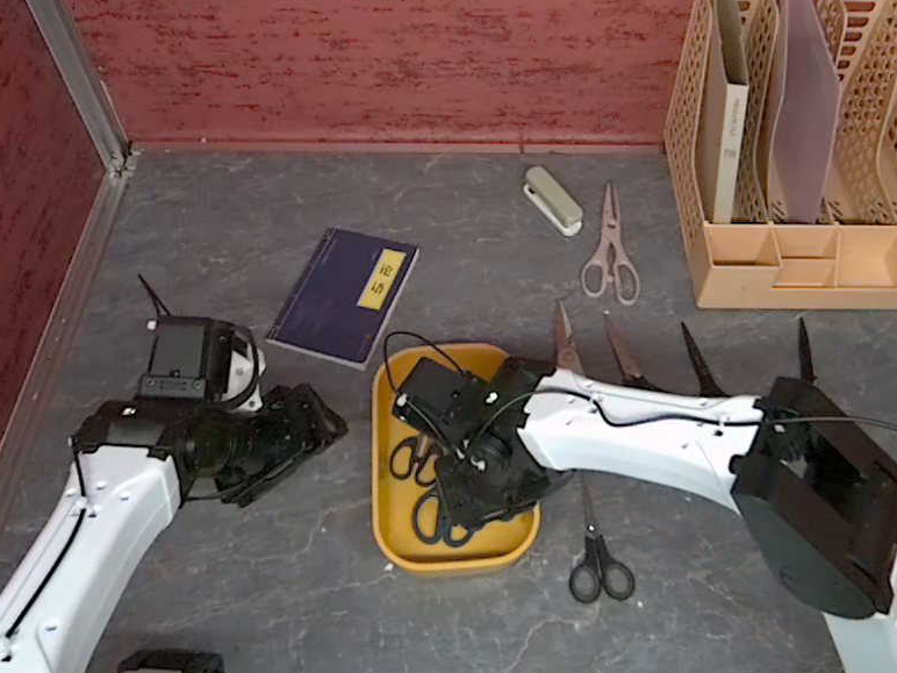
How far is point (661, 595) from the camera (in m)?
0.845
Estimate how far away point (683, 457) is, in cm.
54.3
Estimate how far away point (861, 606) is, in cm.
50.3
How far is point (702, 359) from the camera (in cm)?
101.3
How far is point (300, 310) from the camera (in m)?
1.046
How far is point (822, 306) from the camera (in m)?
1.067
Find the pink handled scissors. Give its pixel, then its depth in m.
(612, 271), 1.084 m
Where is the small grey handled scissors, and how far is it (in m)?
(600, 572), 0.853 m
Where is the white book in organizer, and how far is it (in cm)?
(731, 92), 88.0 cm
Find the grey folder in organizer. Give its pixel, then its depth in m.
(803, 127), 1.047 m
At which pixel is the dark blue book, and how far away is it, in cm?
(337, 309), 104.6 cm
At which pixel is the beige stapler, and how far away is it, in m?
(540, 190), 1.147 m
